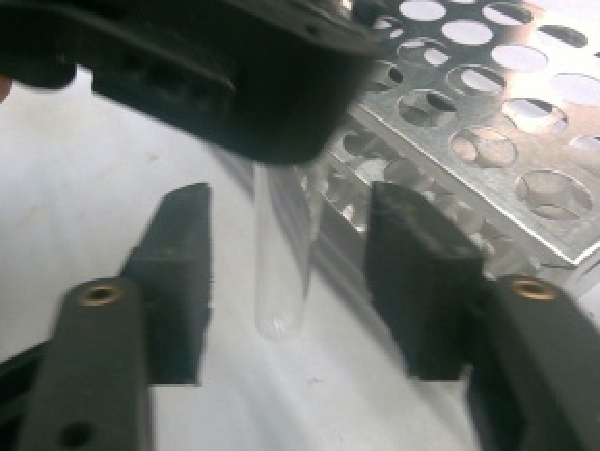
Could you check which is nearer to the camera, the surface at 430,173 or the surface at 561,11?
The surface at 430,173.
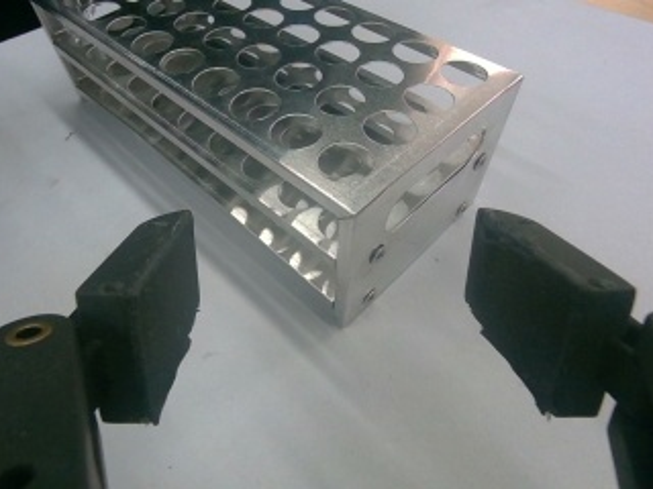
Could you check which is nearer to the camera, the surface at 427,225 or the surface at 556,247?
The surface at 556,247.
